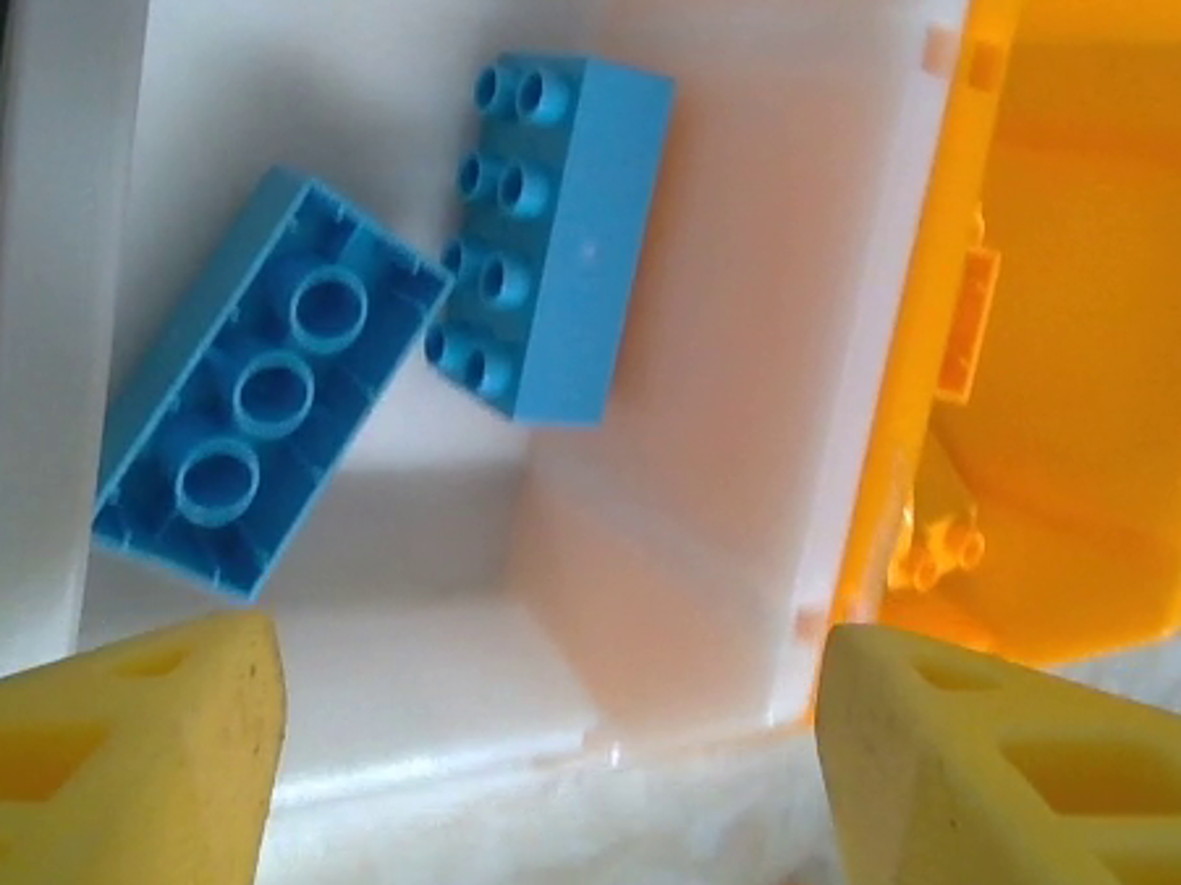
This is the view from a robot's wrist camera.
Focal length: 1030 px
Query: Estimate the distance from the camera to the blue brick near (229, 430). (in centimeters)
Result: about 16.4 centimetres
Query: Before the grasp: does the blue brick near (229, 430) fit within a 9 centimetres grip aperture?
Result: yes
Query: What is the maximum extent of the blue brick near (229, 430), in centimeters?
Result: about 6.3 centimetres
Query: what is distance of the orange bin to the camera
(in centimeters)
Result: about 22.5 centimetres
